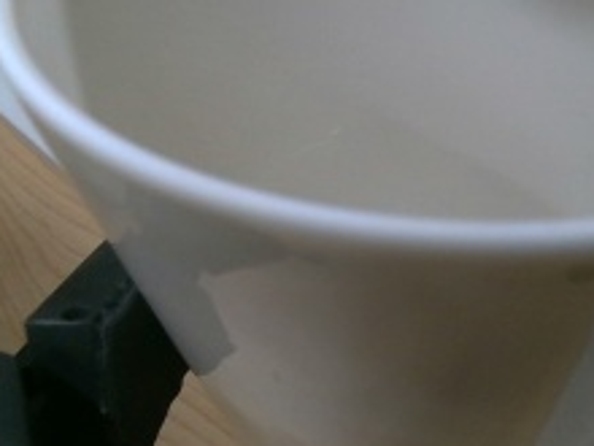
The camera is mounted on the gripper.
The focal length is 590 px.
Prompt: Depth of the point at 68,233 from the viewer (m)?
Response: 0.213 m

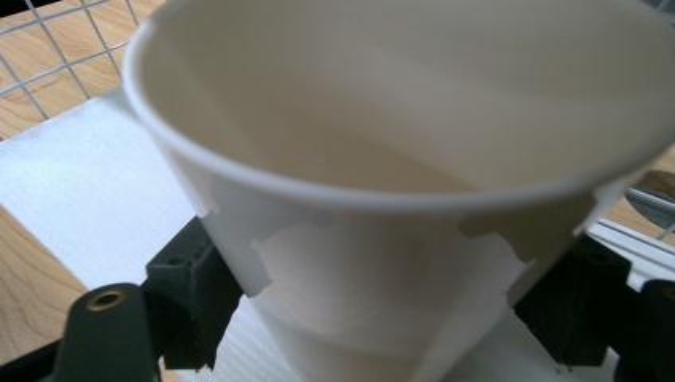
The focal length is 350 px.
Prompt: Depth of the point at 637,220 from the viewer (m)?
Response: 0.175 m

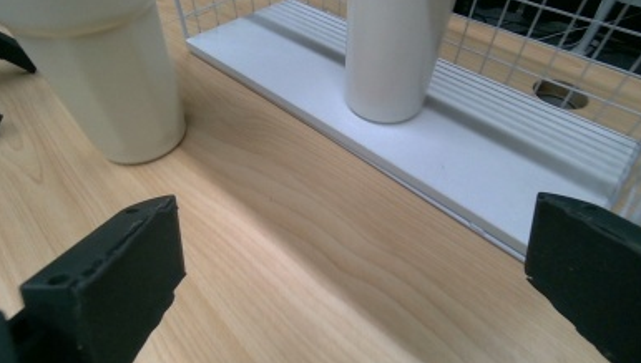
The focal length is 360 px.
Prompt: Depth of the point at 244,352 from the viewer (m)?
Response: 0.188 m

